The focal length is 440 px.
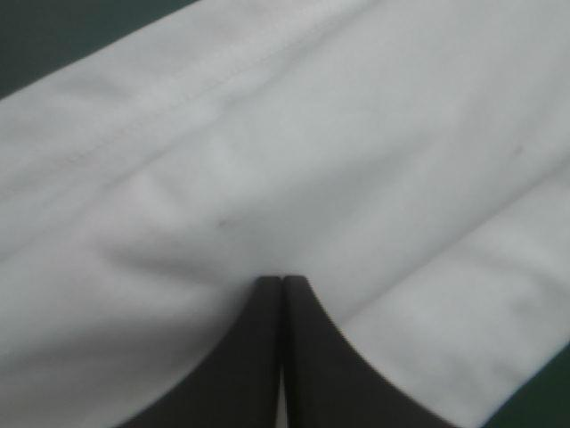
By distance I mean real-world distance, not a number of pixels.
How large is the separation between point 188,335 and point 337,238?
50 millimetres

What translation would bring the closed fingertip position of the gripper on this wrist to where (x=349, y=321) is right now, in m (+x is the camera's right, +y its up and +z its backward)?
(0.019, -0.008, -0.015)

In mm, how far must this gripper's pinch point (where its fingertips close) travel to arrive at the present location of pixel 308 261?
15

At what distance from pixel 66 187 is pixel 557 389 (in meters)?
0.173

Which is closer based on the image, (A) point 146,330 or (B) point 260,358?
(B) point 260,358

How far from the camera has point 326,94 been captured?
0.130 meters

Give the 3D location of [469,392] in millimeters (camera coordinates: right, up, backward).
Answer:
(61, -65, -144)

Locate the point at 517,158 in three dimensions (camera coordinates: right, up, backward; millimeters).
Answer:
(79, 11, -150)

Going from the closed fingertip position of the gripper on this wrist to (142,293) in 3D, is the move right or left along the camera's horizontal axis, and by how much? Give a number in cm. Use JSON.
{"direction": "left", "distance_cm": 3.7}

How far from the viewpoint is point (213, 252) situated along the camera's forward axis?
4.64 inches

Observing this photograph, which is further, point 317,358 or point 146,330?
point 146,330

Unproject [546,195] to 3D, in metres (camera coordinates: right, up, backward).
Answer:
(0.093, -0.001, -0.157)

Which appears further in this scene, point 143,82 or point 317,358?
point 143,82

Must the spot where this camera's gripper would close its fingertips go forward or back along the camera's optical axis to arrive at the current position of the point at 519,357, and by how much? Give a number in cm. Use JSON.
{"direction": "forward", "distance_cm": 3.0}

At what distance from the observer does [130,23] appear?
116 mm

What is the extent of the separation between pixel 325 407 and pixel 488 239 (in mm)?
108

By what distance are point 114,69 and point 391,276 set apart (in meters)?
0.099

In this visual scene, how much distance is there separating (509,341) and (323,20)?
12.1 cm

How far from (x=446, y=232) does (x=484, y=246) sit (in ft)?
0.055

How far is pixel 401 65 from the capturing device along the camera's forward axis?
13.8 centimetres

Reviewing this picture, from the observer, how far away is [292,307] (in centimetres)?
9.7

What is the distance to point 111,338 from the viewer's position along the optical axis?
0.369 ft

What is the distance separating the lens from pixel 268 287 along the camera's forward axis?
10.7 cm

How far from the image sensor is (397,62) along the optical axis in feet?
0.453

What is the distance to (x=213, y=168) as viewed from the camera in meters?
0.117
